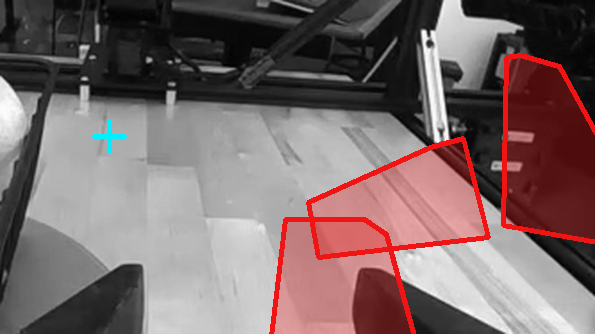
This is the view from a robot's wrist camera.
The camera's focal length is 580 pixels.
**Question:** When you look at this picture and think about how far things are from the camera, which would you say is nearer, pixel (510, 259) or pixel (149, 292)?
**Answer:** pixel (149, 292)

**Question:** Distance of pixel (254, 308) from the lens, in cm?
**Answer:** 39.1

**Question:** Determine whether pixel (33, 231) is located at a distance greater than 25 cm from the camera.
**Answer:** yes

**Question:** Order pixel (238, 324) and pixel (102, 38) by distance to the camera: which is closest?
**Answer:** pixel (238, 324)

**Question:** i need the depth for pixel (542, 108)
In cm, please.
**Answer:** 79.1

